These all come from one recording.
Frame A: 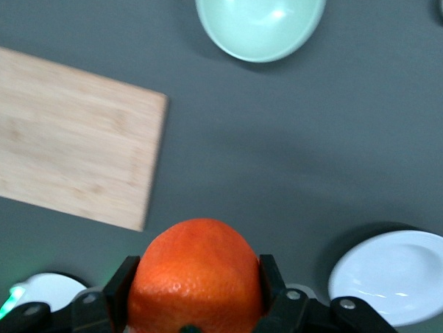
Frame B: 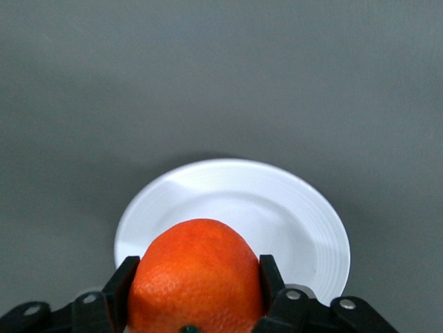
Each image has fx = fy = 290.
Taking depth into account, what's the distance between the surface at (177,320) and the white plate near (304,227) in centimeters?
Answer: Approx. 17.3 cm.
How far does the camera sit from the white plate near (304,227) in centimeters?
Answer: Approx. 26.2 cm.
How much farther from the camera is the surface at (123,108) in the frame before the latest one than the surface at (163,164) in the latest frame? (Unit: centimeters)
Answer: 12.8 cm.
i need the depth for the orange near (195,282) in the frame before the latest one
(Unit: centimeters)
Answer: Approx. 11.6 cm.
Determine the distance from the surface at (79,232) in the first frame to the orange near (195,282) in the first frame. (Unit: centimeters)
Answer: Approx. 46.8 cm.
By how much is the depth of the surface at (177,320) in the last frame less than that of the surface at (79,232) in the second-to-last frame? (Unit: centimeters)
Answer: 39.1 cm.
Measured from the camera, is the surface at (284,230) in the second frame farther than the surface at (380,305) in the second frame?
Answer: No.
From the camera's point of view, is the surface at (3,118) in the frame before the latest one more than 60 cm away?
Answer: No.
